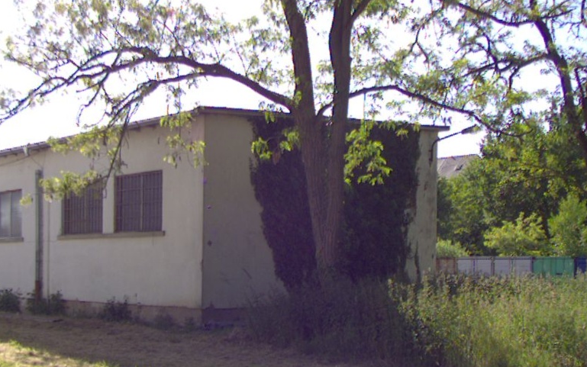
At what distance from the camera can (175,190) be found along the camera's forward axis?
647 inches

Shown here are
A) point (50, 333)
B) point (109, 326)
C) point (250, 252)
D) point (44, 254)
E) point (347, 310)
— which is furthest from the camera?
point (44, 254)

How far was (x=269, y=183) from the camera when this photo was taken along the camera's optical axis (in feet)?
57.0

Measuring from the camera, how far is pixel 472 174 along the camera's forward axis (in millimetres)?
69005

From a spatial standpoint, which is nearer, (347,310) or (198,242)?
(347,310)

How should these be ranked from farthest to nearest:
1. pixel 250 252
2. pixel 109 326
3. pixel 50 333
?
pixel 250 252 > pixel 109 326 > pixel 50 333

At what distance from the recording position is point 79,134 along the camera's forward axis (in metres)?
15.8

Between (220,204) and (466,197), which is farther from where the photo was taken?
(466,197)

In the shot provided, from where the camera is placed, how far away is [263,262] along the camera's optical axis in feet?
56.5

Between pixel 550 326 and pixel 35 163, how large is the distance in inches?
561

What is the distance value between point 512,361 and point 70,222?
1244 centimetres

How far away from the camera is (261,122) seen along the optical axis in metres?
17.3

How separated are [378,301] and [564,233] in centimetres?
4328

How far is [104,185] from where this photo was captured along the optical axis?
15.3 m

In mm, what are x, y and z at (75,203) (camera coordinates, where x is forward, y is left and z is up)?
(18891, 5532, -462)

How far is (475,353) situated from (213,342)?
4802mm

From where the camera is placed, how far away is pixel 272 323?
13.4 m

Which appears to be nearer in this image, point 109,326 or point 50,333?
point 50,333

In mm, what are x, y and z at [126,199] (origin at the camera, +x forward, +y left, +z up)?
(17511, 3913, -348)

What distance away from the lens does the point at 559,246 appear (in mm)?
52062

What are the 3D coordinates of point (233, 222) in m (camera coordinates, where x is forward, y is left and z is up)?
(16.50, 1.31, -0.81)

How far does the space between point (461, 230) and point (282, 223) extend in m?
60.9

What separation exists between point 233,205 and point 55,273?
587cm
